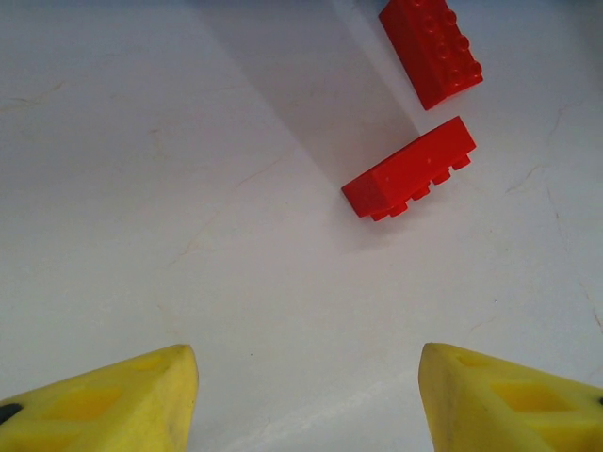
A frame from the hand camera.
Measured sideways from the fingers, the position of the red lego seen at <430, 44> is 6.8 centimeters to the right.
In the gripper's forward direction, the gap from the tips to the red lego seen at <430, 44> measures 15.6 centimeters.
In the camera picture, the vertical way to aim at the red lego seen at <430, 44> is up.
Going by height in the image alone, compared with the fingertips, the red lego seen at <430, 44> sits higher.
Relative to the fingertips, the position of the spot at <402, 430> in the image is lower.
